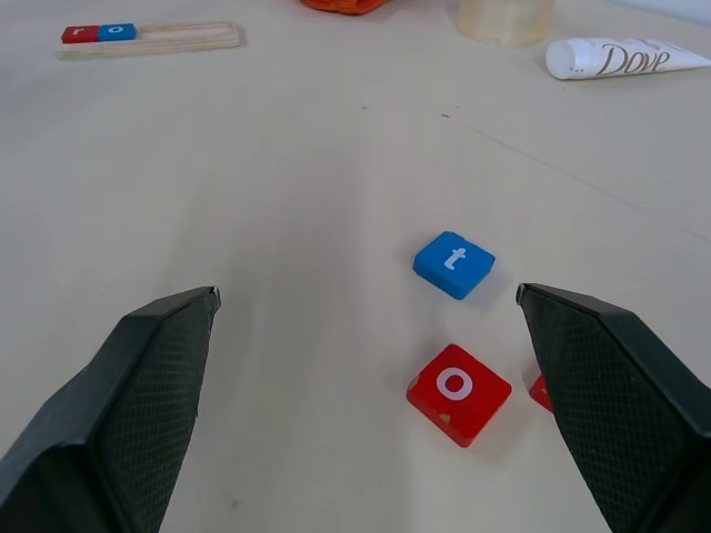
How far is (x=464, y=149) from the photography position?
0.30 m

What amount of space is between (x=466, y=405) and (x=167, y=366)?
4.86 inches

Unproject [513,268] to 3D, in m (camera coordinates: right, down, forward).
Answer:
(0.085, 0.001, 0.226)

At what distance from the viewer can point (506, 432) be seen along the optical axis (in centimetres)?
17.3

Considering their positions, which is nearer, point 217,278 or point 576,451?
point 576,451

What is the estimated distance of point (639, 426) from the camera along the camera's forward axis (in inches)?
2.49

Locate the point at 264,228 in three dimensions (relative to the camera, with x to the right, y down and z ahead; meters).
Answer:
(-0.046, -0.021, 0.240)

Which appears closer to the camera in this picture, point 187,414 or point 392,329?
point 187,414

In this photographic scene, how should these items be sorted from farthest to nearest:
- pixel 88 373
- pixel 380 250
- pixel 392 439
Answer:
pixel 380 250, pixel 392 439, pixel 88 373

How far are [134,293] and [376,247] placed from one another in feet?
0.40

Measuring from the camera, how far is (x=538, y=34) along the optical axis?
42.4cm

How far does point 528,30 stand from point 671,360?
44.4 centimetres

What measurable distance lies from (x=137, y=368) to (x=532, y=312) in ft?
0.27

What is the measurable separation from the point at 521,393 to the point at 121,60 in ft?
1.32

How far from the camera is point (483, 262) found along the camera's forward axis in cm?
21.3

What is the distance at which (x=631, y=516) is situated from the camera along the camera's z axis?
2.55 inches

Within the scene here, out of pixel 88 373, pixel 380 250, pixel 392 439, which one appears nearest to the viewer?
pixel 88 373

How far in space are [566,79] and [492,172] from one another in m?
0.17

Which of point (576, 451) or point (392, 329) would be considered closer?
point (576, 451)

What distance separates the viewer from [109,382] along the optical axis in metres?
0.06

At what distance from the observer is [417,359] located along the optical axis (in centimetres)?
19.2

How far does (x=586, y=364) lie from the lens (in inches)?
2.99

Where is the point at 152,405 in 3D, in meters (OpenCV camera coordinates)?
(-0.030, 0.022, 0.067)
